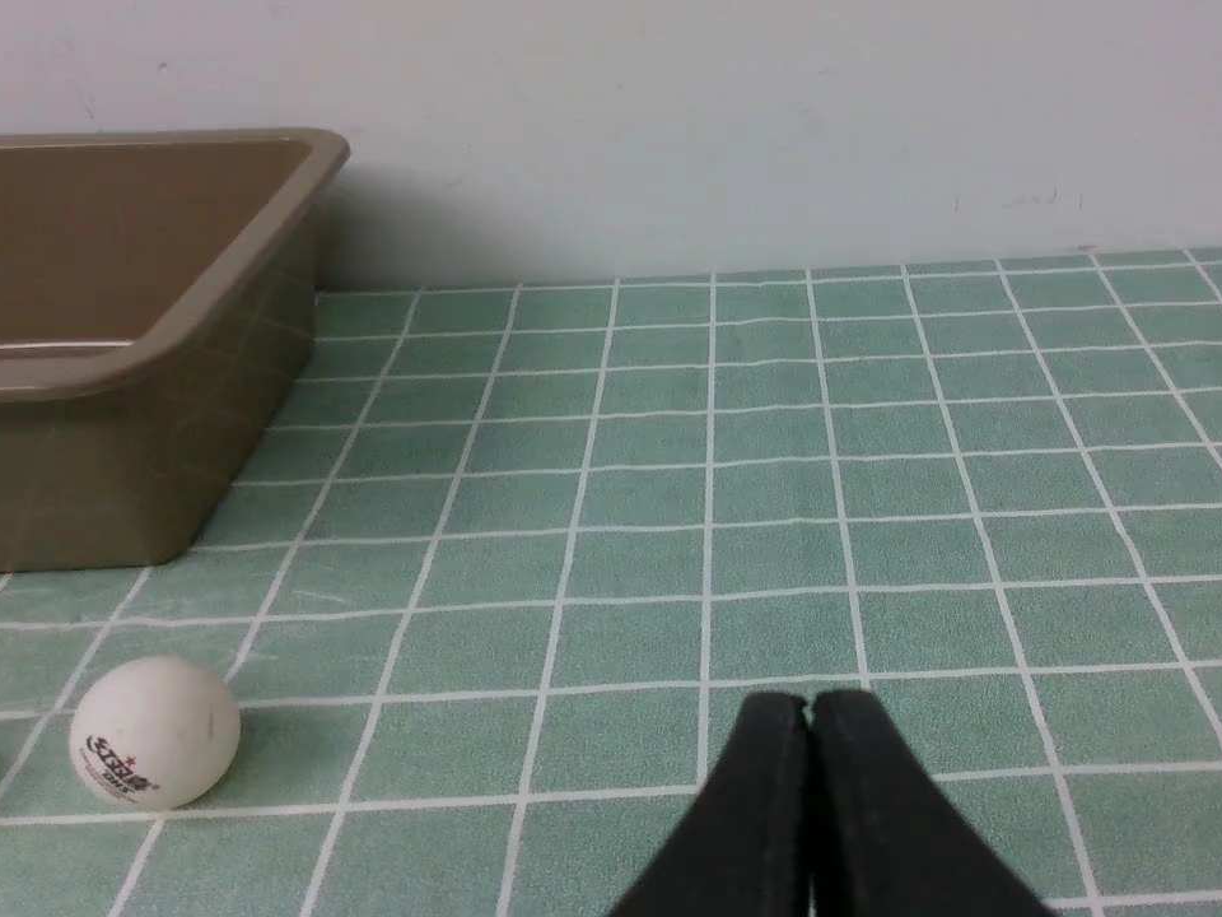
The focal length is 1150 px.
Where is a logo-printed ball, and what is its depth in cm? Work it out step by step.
Pixel: (155, 731)
Edges: (98, 679), (209, 789)
Apparent span = sqrt((209 - 98)**2 + (789 - 679)**2) = 156 px
Real span ~ 4.0 cm
Distance from the camera = focal length * real span / apparent span = 1150 * 4.0 / 156 = 29.5 cm
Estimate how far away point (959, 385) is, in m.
0.489
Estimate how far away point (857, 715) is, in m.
0.109
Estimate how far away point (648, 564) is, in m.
0.396
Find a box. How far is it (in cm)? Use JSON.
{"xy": [125, 371], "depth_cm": 33.3}
